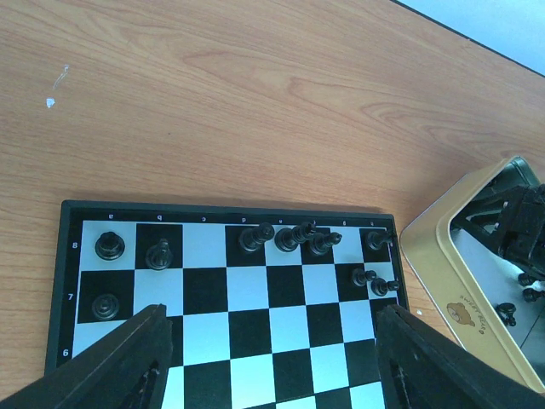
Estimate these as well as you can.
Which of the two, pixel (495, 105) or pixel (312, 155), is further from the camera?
Pixel (495, 105).
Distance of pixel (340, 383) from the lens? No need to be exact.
255 mm.
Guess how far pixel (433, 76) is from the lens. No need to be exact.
450 mm.
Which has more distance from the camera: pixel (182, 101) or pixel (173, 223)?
Pixel (182, 101).
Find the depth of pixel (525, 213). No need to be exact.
276 mm.
